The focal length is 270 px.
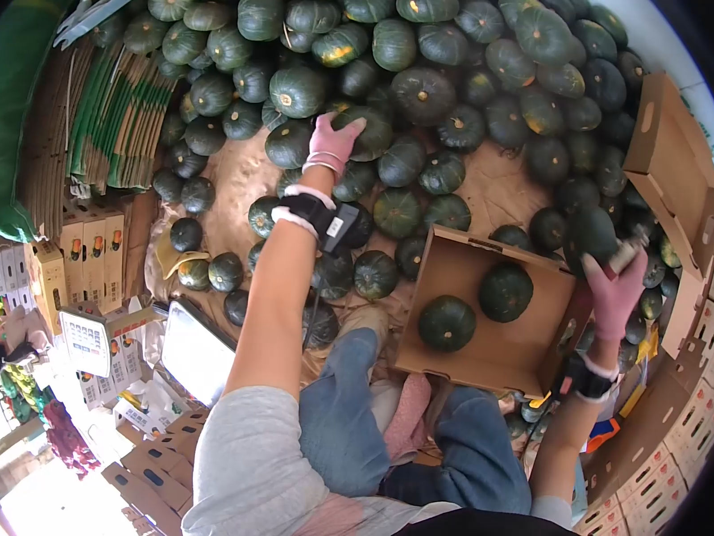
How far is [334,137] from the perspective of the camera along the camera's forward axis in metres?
0.363

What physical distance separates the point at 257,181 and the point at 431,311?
1.502 ft

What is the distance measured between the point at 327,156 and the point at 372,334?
0.303 metres

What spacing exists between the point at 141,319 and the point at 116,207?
32.8 centimetres

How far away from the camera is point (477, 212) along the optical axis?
50.1 cm

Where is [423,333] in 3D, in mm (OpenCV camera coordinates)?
(119, 115, 470)

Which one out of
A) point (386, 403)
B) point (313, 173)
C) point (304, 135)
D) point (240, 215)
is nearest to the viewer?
point (313, 173)

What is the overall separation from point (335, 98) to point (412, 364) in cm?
51.6

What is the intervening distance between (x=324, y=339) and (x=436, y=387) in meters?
0.289

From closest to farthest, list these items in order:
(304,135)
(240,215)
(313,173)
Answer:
1. (313,173)
2. (304,135)
3. (240,215)

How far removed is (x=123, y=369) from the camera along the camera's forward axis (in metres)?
0.734

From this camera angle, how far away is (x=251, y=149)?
0.560m

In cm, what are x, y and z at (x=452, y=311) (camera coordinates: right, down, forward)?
(16.2, 7.2, 43.8)

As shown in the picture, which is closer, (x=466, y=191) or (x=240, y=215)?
(x=466, y=191)

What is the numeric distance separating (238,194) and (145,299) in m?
0.572

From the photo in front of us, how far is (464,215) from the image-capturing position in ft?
1.497

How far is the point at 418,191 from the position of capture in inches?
19.61

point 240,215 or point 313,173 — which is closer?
point 313,173

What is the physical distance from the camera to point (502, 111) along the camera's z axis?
38.8cm

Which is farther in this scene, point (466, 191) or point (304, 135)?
point (466, 191)

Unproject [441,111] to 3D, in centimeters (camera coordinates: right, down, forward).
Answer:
(14.2, -25.2, 37.7)

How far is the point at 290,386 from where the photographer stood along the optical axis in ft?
0.777

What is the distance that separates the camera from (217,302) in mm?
629
